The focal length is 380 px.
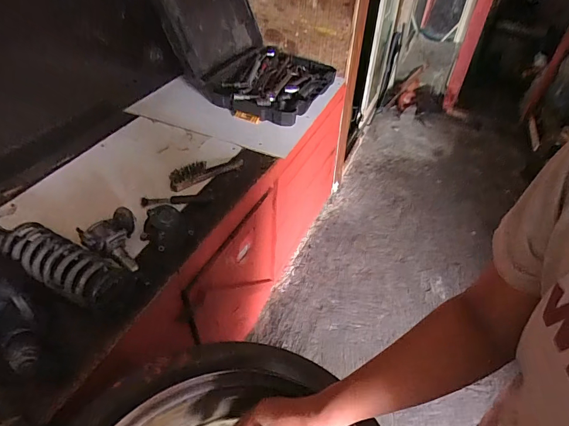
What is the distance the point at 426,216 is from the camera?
6.199 ft

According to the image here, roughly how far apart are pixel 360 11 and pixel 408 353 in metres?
1.413

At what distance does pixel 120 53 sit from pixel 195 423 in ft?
3.757

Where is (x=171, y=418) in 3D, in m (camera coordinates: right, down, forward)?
(-0.144, 0.264, 0.497)

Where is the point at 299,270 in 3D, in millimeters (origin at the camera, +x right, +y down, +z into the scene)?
(68, 246, 1620)

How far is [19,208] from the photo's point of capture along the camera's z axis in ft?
2.919

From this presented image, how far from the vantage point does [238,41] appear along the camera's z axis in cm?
149.3

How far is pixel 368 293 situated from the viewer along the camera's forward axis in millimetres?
1558

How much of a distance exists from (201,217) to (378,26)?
1.648m

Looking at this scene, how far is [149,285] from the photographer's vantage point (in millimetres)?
788

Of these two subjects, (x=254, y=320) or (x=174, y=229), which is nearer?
(x=174, y=229)

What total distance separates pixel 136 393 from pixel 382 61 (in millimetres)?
2307

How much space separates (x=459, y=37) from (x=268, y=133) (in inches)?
66.12

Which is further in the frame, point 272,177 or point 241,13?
point 241,13

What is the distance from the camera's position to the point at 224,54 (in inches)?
59.80

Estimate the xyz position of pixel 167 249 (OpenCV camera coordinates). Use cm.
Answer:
(-24.7, 7.8, 82.4)

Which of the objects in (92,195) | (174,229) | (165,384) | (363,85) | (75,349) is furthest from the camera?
(363,85)

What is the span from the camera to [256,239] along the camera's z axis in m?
1.146

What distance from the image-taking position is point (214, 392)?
1.676ft

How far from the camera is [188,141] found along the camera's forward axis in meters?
1.137

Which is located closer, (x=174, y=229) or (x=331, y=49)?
(x=174, y=229)

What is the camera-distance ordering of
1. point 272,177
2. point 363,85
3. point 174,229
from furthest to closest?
point 363,85 → point 272,177 → point 174,229

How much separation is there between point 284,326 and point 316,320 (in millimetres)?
129
